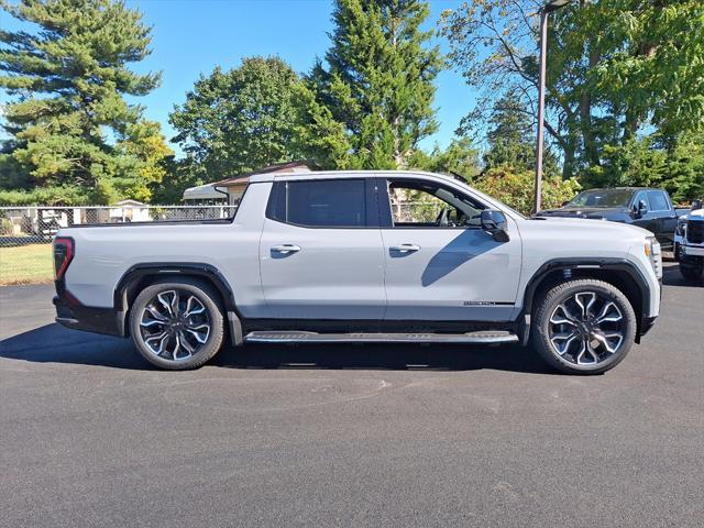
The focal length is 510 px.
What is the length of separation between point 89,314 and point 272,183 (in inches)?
82.9

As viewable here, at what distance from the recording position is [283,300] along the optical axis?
4660 millimetres

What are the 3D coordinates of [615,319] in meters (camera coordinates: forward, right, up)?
(4.50, 2.34, -0.49)

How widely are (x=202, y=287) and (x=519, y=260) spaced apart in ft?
9.50

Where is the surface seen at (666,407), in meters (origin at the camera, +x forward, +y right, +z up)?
(3.84, 2.38, -1.09)

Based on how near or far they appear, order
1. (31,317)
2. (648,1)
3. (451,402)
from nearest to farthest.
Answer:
1. (451,402)
2. (31,317)
3. (648,1)

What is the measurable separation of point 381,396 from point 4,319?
6.10 m

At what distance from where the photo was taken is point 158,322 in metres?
4.75

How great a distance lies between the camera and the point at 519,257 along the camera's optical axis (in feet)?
14.7

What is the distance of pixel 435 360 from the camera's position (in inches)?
196

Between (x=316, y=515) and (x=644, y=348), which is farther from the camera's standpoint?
(x=644, y=348)

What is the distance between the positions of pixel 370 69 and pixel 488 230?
18281mm

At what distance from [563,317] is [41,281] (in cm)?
1086

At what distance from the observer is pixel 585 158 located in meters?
20.0

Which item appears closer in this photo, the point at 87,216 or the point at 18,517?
the point at 18,517

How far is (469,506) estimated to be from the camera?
8.63 ft

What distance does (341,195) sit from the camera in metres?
4.77

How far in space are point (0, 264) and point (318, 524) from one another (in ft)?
46.2

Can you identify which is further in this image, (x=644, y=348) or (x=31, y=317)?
(x=31, y=317)

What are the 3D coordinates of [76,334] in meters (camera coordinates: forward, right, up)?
(6.30, -3.42, -0.88)

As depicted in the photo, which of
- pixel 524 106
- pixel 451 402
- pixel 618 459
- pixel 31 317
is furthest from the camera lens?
pixel 524 106

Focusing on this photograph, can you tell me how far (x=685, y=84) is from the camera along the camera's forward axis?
15109 millimetres

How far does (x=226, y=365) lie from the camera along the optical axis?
4961 millimetres
